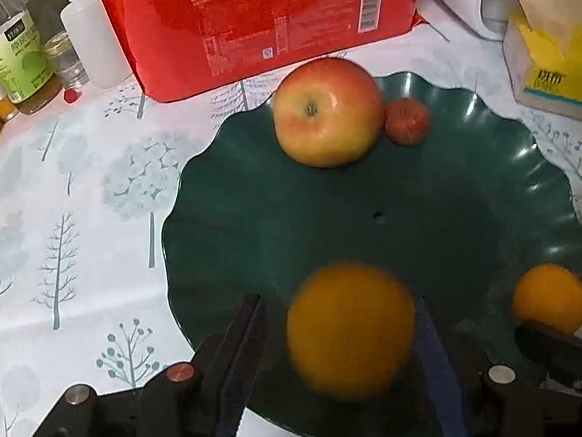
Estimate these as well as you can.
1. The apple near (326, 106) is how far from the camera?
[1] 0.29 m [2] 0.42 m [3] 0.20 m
3
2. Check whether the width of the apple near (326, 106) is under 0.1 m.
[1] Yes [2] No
1
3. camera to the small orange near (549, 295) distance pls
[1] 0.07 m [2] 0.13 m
2
